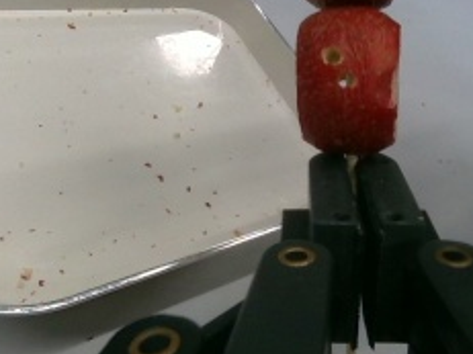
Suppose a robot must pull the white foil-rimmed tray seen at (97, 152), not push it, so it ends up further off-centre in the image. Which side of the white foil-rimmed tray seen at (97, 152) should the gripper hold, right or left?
left

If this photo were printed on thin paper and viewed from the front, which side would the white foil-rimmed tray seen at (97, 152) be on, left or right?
left

